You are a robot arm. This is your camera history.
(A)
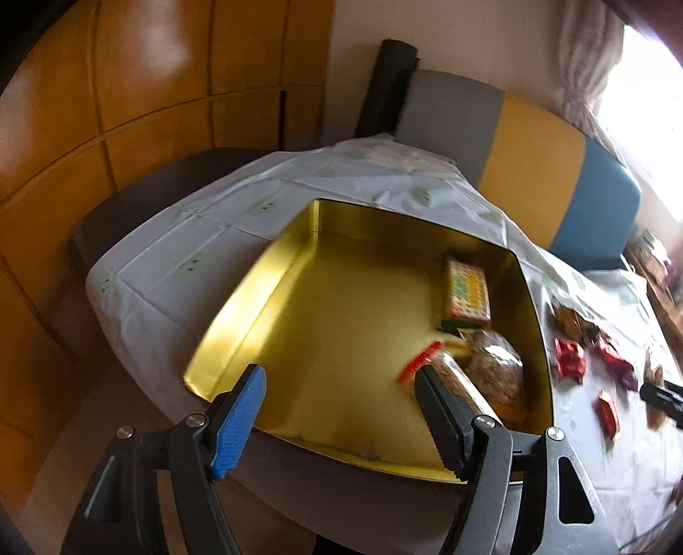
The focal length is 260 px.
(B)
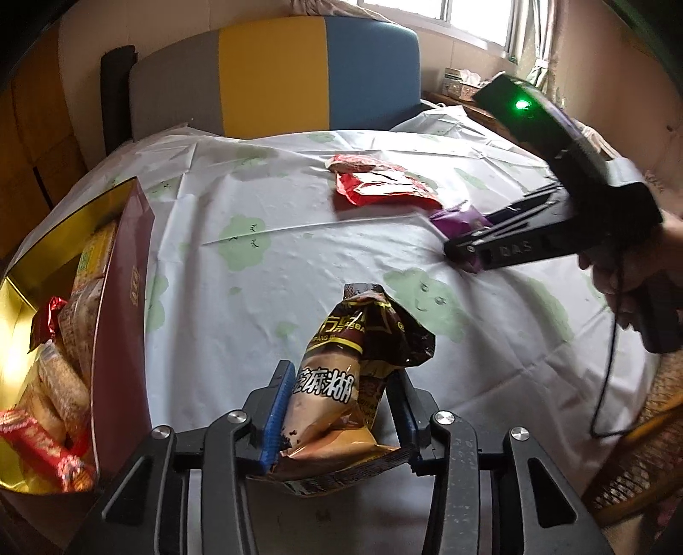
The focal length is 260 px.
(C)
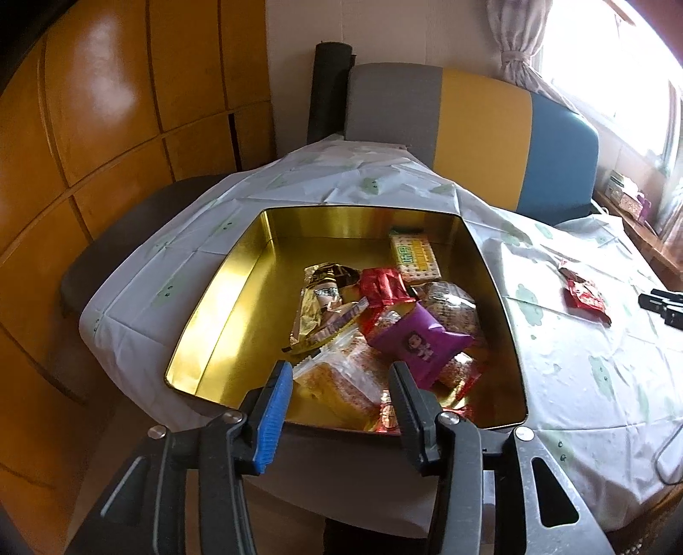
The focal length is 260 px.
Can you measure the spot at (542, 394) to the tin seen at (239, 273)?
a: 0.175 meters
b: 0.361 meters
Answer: b
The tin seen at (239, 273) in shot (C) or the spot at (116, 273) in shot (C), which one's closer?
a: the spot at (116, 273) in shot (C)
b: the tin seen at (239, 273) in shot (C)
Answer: b
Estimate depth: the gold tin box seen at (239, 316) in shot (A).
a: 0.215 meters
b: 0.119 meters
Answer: a
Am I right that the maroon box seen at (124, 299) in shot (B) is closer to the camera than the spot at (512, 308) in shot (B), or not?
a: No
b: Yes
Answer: b
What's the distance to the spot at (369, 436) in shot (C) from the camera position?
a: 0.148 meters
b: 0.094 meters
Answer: a
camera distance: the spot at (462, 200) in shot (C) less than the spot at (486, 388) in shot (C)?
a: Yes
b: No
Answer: b
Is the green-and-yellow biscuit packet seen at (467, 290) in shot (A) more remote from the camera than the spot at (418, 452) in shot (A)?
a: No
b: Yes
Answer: b
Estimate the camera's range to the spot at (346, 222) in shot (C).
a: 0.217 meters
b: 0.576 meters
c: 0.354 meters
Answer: c
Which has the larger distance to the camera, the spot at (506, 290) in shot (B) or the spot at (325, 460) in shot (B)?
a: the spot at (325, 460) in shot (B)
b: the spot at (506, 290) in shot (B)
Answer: b
